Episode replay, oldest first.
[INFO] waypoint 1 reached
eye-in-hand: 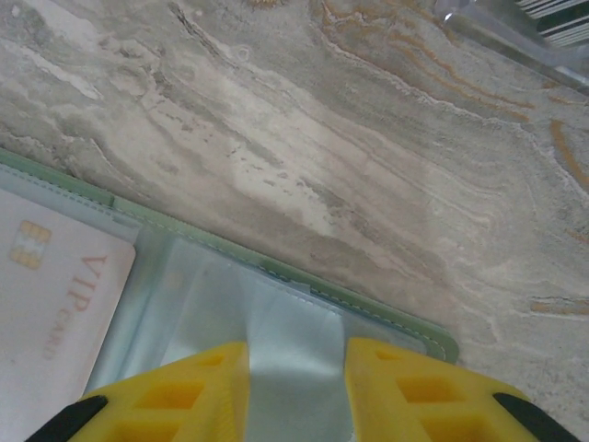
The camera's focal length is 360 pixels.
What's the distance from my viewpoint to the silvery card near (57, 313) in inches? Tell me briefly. Looks like 3.9 inches.
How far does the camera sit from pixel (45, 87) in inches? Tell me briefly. 4.0 inches.
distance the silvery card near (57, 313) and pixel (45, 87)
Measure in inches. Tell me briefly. Best guess: 2.5 inches.
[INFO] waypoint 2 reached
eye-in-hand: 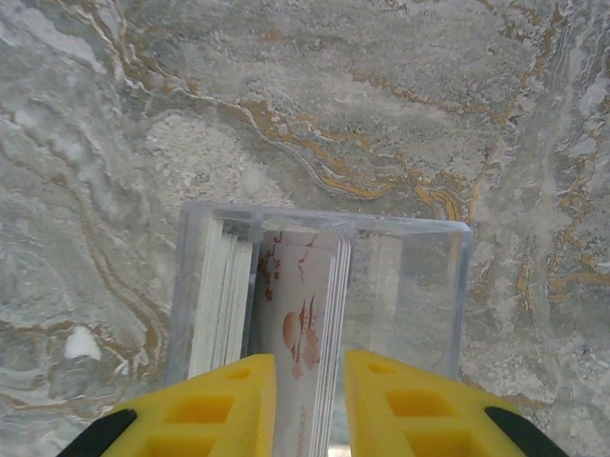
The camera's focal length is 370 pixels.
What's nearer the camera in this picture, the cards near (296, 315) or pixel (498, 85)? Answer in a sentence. The cards near (296, 315) are nearer.
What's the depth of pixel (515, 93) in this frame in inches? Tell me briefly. 6.5 inches or so.
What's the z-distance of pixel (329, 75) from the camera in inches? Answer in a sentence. It's about 7.1 inches away.
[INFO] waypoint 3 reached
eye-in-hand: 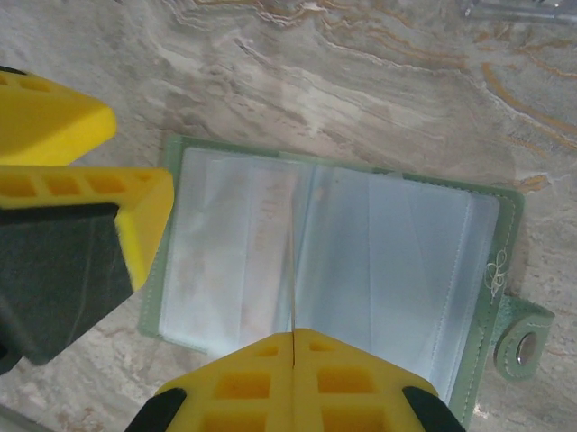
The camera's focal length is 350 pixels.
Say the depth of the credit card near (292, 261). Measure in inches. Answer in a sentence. The camera is 6.4 inches from the credit card near (292, 261).
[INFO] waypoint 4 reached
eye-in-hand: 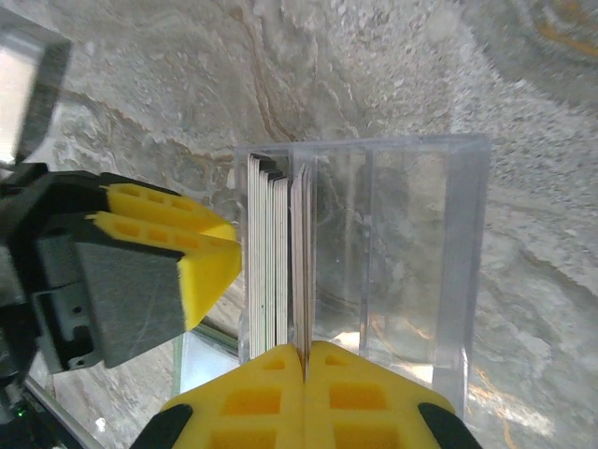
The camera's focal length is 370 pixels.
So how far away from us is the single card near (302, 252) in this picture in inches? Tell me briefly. About 3.6 inches.
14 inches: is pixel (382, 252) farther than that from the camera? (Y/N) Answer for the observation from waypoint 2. N.
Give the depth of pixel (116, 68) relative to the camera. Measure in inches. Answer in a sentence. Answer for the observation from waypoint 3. Its depth is about 7.5 inches.
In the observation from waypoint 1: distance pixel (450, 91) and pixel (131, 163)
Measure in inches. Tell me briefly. Somewhere around 3.6 inches.
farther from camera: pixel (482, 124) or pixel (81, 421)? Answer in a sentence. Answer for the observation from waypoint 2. Pixel (81, 421) is more distant.
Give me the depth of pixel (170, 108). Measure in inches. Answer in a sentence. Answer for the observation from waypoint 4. The depth is 9.5 inches.
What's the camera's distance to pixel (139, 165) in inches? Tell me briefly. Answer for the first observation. Close to 4.0 inches.
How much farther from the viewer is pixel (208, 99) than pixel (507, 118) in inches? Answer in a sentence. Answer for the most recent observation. My estimate is 3.2 inches.
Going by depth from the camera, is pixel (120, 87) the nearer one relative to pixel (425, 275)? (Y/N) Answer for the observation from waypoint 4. N.
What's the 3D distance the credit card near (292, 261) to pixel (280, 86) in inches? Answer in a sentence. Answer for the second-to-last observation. They're about 3.2 inches apart.
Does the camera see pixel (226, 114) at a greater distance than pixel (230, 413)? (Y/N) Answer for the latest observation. Y.
